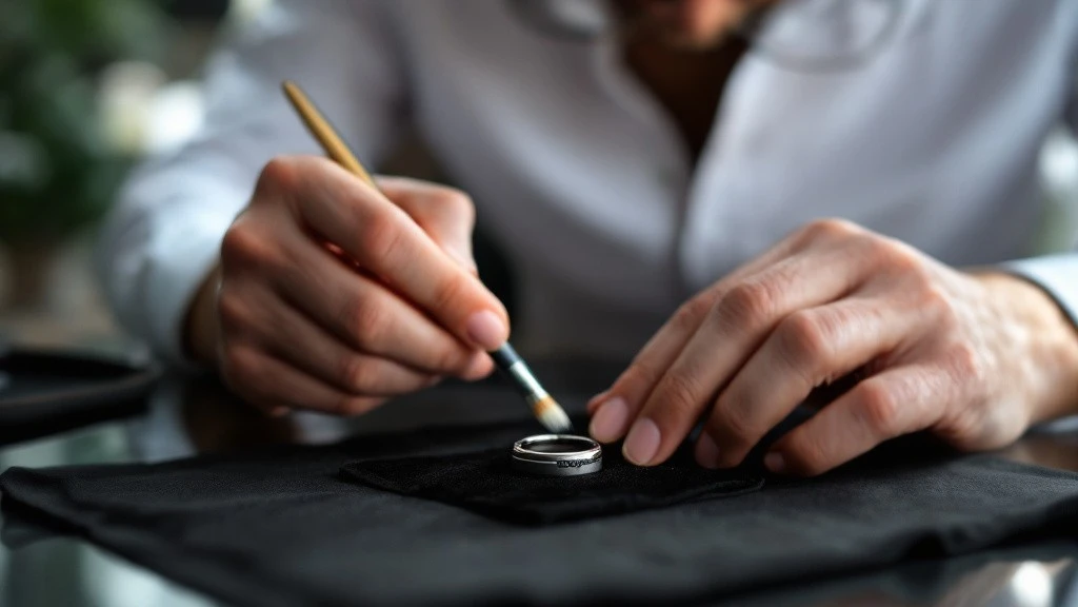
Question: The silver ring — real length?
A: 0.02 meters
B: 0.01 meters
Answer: A

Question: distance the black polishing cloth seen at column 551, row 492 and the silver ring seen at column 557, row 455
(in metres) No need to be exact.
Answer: 0.02 meters

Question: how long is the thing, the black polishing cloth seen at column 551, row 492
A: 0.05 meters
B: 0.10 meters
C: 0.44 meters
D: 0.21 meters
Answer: B

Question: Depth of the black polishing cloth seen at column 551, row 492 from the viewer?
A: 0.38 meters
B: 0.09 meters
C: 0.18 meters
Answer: A

